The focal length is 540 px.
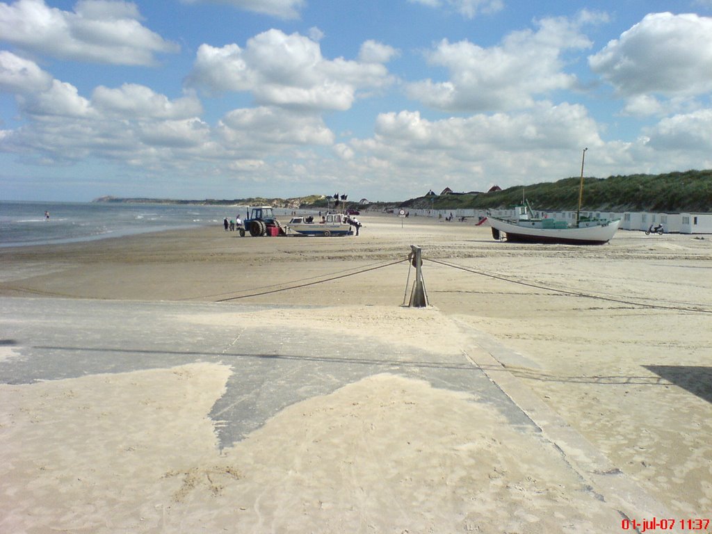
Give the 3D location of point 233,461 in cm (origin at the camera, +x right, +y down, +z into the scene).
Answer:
(-89, 141, 395)

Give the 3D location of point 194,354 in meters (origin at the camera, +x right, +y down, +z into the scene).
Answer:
(-1.98, 1.07, 6.66)

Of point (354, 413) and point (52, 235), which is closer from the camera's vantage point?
point (354, 413)

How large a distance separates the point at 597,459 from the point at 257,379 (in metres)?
3.31

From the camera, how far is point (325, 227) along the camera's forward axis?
39.2 metres

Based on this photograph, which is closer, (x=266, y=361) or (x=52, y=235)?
(x=266, y=361)

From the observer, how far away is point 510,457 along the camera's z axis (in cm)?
414

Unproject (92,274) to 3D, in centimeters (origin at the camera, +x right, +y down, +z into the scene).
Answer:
(-970, 27, 2005)

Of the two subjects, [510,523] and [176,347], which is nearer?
[510,523]

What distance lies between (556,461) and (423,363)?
2.59 m

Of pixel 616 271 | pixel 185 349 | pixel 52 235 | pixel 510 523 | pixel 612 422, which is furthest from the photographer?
pixel 52 235

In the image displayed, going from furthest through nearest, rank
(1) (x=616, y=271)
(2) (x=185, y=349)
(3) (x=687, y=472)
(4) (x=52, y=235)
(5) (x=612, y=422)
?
(4) (x=52, y=235) > (1) (x=616, y=271) > (2) (x=185, y=349) > (5) (x=612, y=422) > (3) (x=687, y=472)

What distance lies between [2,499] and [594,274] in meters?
17.5

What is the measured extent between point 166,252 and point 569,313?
871 inches

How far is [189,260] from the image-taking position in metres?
24.7

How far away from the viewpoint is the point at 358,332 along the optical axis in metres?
8.23

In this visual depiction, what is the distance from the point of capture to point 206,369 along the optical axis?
604cm

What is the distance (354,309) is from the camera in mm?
10414

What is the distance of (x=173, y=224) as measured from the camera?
64.6 meters

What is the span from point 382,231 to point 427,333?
1600 inches

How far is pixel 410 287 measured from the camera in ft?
51.4

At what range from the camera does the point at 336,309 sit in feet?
34.4

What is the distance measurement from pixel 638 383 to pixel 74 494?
6353 mm
